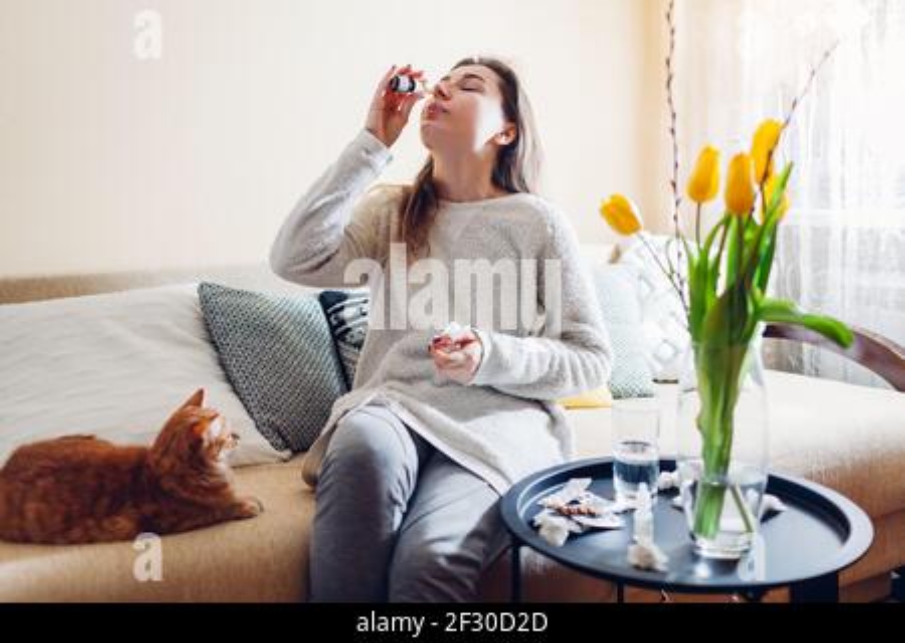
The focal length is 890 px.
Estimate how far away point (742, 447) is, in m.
1.073
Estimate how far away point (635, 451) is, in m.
1.266
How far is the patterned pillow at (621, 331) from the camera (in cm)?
214.2
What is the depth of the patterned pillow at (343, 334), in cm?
183.8
